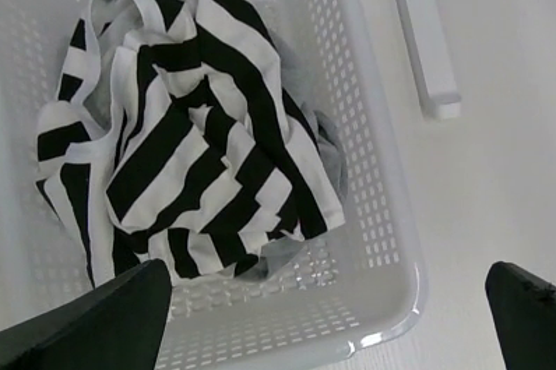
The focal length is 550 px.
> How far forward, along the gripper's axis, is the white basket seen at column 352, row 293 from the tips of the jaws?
0.144 meters.
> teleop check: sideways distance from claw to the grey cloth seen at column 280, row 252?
0.046 meters to the left.
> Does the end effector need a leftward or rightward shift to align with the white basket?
Right.
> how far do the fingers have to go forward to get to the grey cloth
0.162 meters.
